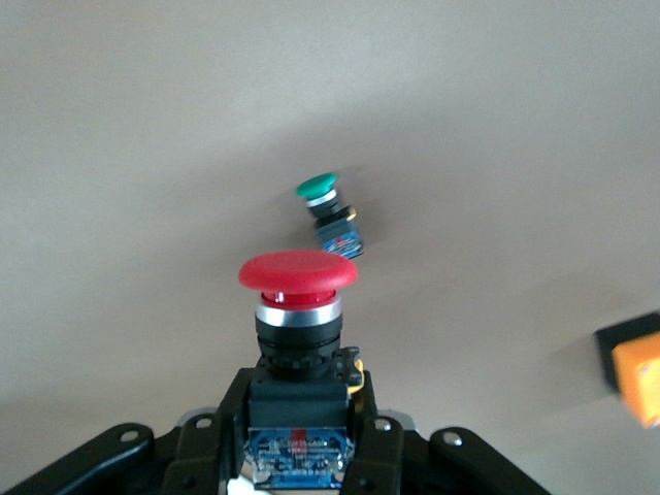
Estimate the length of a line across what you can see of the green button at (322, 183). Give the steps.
Real size ≈ 3.7 cm
Opposite edges: (299, 195), (337, 176)
Size in pixels = sqrt((337 - 299)^2 + (195 - 176)^2) = 42 px
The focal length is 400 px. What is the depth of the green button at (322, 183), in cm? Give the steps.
Distance = focal length * real size / size in pixels = 400 * 3.7 / 42 = 35.2 cm
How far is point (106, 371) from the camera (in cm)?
44.0
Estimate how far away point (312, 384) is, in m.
0.13
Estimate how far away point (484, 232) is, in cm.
39.1
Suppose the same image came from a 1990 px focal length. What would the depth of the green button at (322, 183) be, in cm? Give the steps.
Distance = focal length * real size / size in pixels = 1990 * 3.7 / 42 = 175.3 cm
